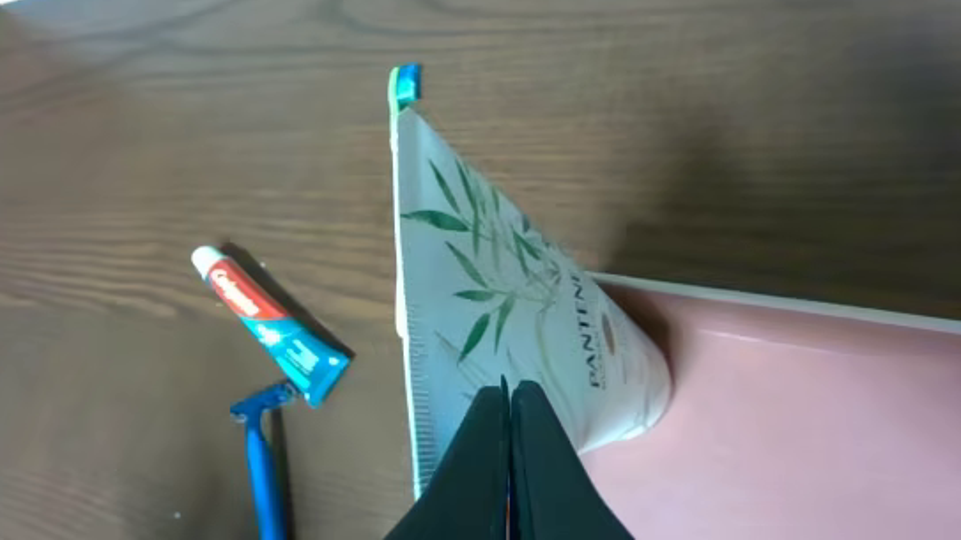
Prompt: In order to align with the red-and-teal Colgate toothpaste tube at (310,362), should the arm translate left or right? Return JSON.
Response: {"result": "left"}

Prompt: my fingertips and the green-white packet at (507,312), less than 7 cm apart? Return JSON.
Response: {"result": true}

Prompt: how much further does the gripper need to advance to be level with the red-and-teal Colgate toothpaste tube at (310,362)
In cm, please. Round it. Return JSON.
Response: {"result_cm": 20}

